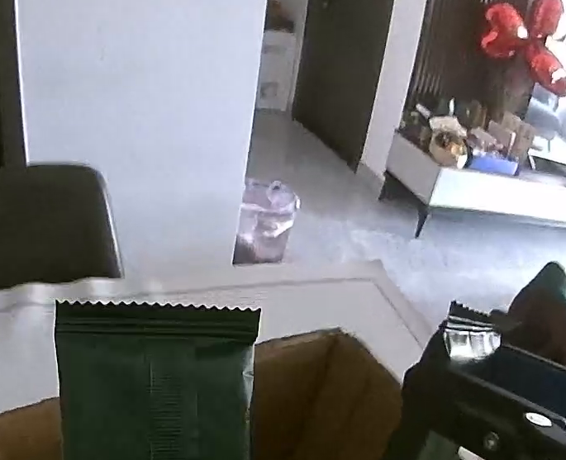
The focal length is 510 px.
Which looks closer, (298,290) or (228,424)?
(228,424)

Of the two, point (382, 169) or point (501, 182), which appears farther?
point (382, 169)

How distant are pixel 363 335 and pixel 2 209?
1.412 ft

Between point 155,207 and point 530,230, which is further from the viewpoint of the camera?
point 530,230

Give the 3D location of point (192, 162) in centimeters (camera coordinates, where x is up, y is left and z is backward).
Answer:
(18.9, 23.9, -137.9)

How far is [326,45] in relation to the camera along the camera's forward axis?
3.176 metres

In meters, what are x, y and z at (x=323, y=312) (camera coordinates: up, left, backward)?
(-0.092, -0.047, -0.576)

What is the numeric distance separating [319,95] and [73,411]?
337.0 centimetres

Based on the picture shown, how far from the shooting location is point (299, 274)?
63.0 centimetres

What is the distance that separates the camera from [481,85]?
2.518 meters

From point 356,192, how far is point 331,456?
242.7cm

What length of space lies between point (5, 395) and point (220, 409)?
0.373m

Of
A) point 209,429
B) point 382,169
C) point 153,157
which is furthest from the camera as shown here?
point 382,169

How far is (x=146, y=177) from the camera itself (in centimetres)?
133.9

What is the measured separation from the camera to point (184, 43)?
118.9 centimetres

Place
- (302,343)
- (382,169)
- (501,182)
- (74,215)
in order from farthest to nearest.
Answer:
(382,169) → (501,182) → (74,215) → (302,343)

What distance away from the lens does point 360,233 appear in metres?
2.327

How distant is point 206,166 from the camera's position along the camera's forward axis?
1.403 meters

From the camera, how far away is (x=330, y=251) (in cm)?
214.1

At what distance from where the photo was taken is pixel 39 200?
53.1 cm

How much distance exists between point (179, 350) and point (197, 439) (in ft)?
0.067

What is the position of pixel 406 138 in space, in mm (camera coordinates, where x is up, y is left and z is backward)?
(464, -611, -2432)

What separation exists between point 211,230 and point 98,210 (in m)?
0.960
